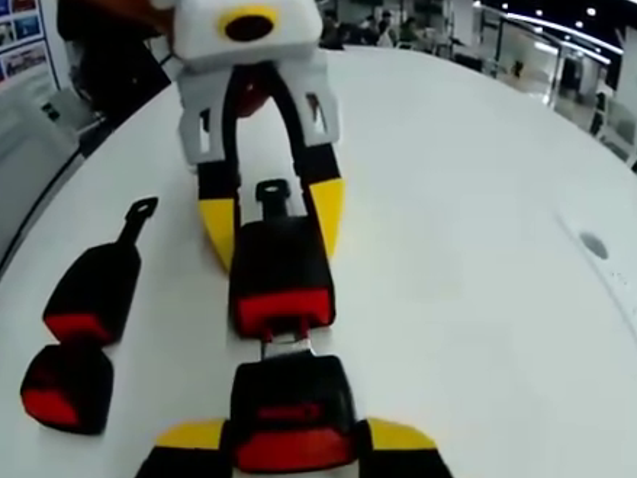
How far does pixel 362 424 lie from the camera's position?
9.6 cm

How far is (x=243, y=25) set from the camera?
0.124 metres

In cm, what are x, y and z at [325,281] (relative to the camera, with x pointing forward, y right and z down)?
(14.1, 0.3, 1.9)

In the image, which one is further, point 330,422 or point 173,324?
point 173,324

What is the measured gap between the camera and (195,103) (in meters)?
0.159

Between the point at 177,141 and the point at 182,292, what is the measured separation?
278 mm

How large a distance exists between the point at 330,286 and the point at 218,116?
0.115 meters

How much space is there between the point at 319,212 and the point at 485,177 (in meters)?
0.217

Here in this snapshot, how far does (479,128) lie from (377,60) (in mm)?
641

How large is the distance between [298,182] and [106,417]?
22.8cm

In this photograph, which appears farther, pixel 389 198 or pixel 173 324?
pixel 389 198

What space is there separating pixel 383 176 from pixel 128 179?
0.896 ft

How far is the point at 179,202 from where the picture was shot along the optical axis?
250 millimetres

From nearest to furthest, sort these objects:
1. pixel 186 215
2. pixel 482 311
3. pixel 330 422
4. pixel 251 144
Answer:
1. pixel 330 422
2. pixel 482 311
3. pixel 186 215
4. pixel 251 144

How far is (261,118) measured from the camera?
16.14 inches

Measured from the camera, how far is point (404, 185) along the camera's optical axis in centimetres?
26.5

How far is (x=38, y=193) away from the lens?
295mm

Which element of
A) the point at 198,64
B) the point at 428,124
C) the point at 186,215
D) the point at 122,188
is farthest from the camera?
the point at 428,124

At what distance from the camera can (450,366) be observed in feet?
0.451

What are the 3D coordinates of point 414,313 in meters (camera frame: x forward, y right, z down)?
(0.163, 0.055, 0.040)

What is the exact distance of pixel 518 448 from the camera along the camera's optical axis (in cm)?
10.0

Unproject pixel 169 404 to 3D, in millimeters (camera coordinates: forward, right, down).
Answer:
(120, -72, 79)

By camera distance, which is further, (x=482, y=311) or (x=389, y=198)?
(x=389, y=198)
